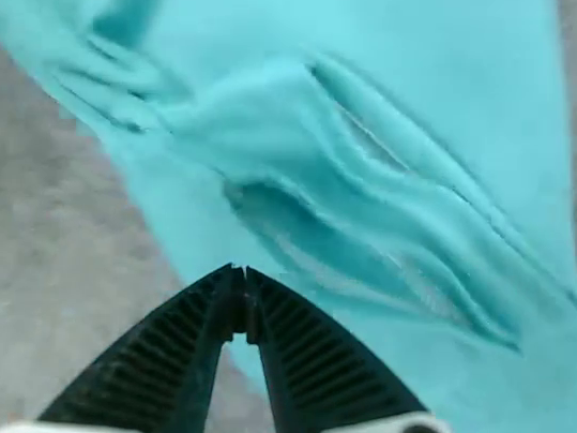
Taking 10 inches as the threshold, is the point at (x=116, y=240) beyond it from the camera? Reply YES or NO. NO
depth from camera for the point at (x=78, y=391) 3.4 inches
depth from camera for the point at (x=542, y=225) 5.3 inches
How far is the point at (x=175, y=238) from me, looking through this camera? 6.2 inches
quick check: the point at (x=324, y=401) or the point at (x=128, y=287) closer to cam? the point at (x=324, y=401)
